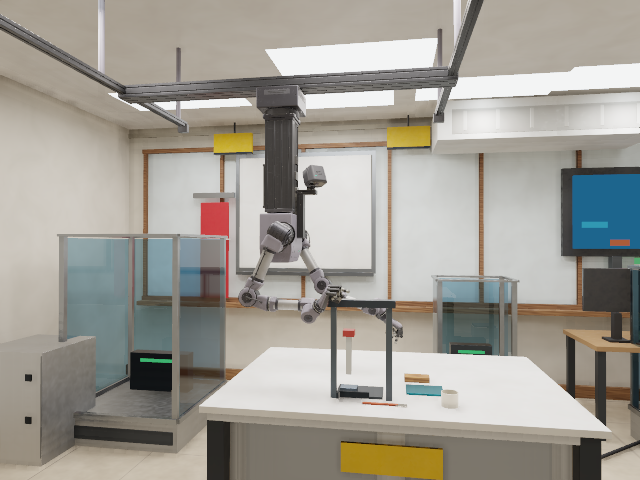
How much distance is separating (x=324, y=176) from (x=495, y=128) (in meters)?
2.462

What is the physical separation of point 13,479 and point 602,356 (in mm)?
4404

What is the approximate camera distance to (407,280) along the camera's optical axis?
16.607ft

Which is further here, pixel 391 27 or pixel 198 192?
pixel 198 192

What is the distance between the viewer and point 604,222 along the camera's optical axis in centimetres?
461.1

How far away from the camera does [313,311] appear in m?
2.149

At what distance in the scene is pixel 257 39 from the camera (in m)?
3.135

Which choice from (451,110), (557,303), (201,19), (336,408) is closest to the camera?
(336,408)

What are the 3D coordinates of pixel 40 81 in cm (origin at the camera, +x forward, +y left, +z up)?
(395.7, 239.0, 135.5)

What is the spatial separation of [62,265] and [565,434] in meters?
3.545

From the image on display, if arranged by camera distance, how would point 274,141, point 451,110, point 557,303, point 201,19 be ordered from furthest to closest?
point 557,303
point 451,110
point 201,19
point 274,141

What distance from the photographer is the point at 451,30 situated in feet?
9.838

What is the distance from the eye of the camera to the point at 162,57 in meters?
3.442

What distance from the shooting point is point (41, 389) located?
3262 mm

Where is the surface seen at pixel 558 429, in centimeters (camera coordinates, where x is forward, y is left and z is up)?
(182.8, -94.2, -74.9)

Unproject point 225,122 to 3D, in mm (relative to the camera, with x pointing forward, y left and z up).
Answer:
(5292, 1081, 1344)

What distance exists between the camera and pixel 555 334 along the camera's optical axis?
4.820 m

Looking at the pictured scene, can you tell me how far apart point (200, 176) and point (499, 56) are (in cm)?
346.9

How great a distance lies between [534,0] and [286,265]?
11.334ft

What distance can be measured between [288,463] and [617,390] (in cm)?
410.0

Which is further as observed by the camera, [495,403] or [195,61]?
[195,61]

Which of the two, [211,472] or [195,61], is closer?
[211,472]

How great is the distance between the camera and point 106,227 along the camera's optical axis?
5182mm
